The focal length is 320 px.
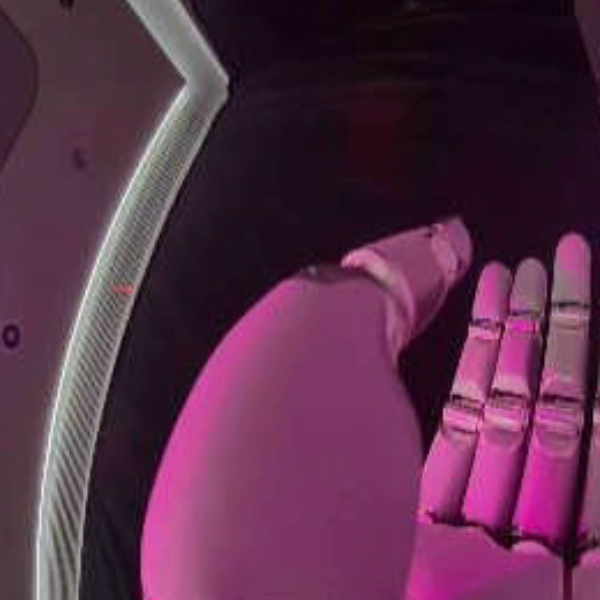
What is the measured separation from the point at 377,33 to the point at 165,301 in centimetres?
125.1

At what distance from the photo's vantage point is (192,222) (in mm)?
1359

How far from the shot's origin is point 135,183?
58.11 inches

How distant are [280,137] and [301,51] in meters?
0.553

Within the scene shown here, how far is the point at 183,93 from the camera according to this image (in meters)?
1.655

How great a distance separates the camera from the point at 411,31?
1.062 metres

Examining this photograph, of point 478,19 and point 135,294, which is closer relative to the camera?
point 478,19

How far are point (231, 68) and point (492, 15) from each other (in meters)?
1.416

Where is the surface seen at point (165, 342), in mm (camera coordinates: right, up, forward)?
(-518, -117, 1168)

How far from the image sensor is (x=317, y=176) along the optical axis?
100.8 centimetres

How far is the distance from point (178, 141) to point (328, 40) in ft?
2.848

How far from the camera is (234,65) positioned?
5.611 feet

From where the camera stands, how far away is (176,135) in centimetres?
161.9

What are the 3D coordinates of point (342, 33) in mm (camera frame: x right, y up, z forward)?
(136, 1029, 1329)

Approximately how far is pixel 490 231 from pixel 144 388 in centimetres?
123.7

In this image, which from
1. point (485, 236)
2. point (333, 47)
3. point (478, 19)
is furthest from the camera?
point (333, 47)

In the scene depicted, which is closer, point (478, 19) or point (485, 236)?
point (485, 236)

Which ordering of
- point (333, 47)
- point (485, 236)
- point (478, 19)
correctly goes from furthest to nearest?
point (333, 47), point (478, 19), point (485, 236)

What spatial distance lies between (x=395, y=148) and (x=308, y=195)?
29.5 centimetres

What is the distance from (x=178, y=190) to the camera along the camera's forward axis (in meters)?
1.589

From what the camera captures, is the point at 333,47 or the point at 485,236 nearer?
the point at 485,236

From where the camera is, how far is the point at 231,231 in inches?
45.64

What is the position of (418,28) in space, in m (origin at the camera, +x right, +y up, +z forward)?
(0.409, 0.897, 1.045)
